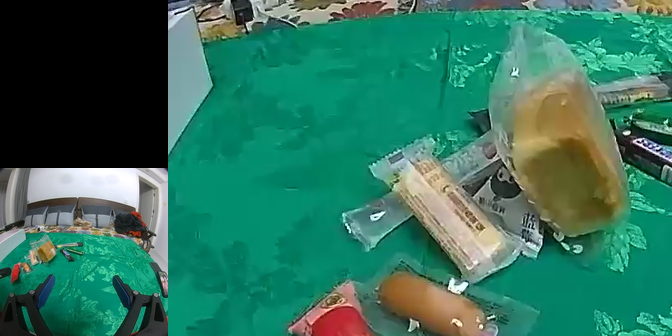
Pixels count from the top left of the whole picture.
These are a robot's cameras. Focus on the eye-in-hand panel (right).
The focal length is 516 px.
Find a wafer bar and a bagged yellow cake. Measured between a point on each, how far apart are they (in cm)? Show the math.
Wafer bar: pixel (444, 211), depth ≈ 29.6 cm
Bagged yellow cake: pixel (565, 157), depth ≈ 26.1 cm
Offset in the image plane ≈ 7.1 cm
Depth offset = 29.6 - 26.1 = 3.5 cm
Total distance = sqrt(offset in the image plane^2 + depth offset^2) = sqrt(7.1^2 + 3.5^2) = 7.9 cm
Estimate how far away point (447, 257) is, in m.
0.301
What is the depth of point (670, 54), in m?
0.539
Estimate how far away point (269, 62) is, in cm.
54.9
